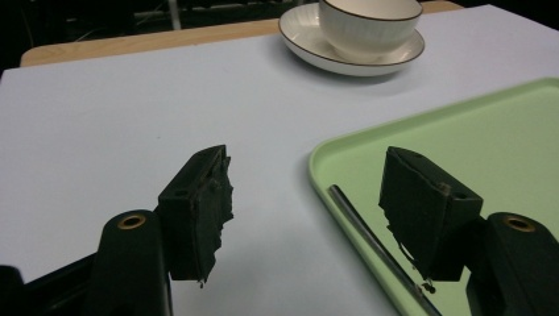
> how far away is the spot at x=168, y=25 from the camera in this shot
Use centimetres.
approx. 178.6 cm
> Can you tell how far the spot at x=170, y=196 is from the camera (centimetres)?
approx. 7.1 cm
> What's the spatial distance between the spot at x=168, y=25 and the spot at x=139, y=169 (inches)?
approx. 73.6 in
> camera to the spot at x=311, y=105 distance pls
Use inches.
approx. 11.7 in
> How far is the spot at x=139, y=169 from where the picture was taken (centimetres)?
approx. 22.5 cm
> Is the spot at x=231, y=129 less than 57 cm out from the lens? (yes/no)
yes
